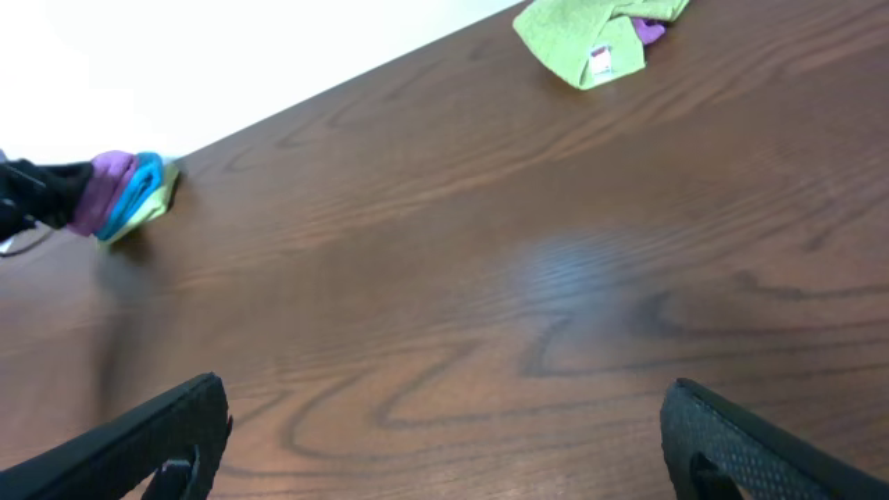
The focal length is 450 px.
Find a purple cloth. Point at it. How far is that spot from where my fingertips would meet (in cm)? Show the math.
Where the fingertips would meet: pixel (439, 413), depth ≈ 9.5 cm
Purple cloth: pixel (115, 164), depth ≈ 72.4 cm
Ahead = object depth - fingertip depth = 72.4 - 9.5 = 62.9 cm
Right of the fingertips ≈ -52.6 cm
Down from the fingertips ≈ -17.0 cm
Total distance = √(ahead² + right² + down²) = √(62.9² + (-52.6)² + (-17.0)²) = 83.7 cm
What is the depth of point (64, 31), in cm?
70.9
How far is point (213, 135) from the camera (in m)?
0.86
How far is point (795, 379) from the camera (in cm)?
28.6
